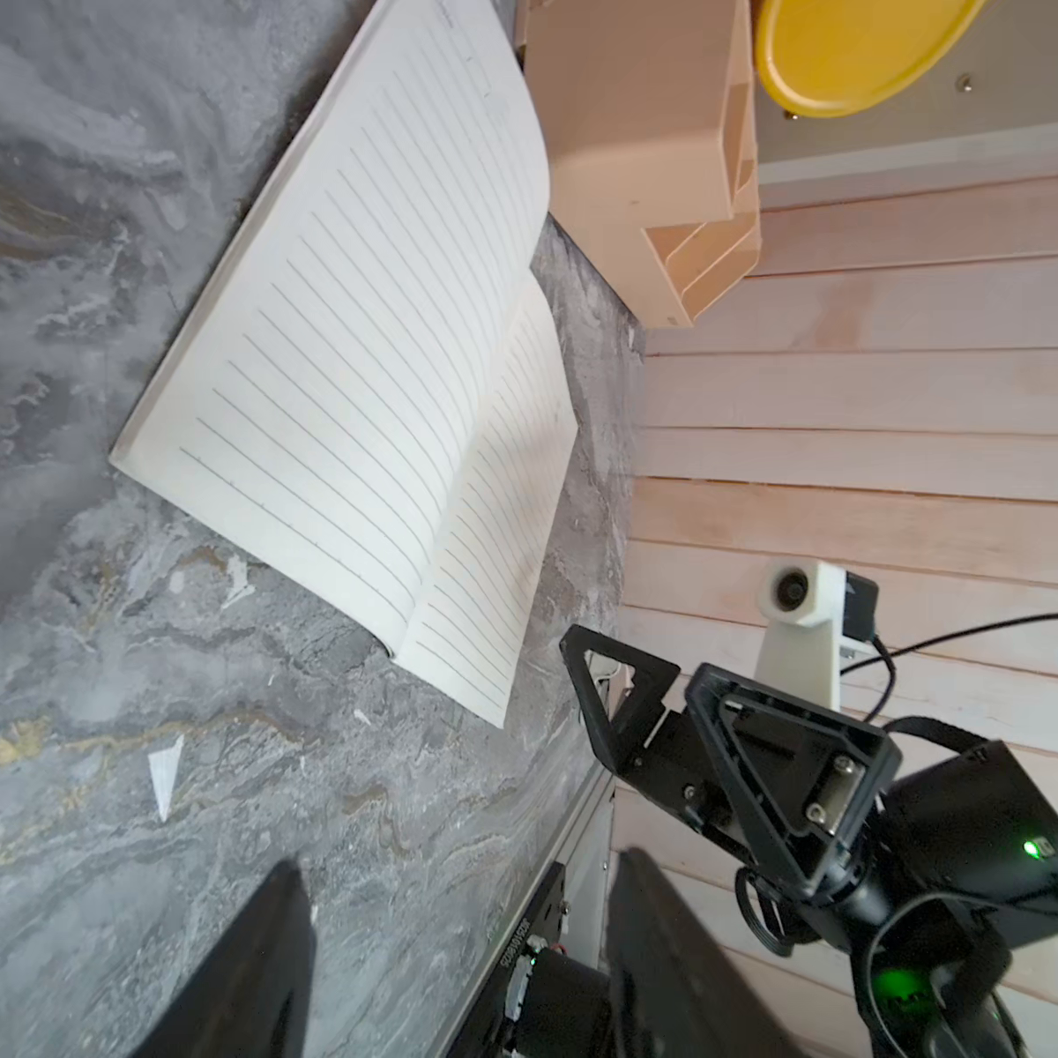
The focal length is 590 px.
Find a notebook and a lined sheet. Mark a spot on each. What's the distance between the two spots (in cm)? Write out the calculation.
Notebook: at (356, 424), depth ≈ 18.5 cm
Lined sheet: at (462, 644), depth ≈ 29.1 cm
Gap across the image ≈ 8.8 cm
Depth gap = 29.1 - 18.5 = 10.6 cm
Straight-line distance = √(gap across the image² + depth gap²) = √(8.8² + 10.6²) = 13.8 cm
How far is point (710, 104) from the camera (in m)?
0.232
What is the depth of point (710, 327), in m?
0.589
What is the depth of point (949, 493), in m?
0.519
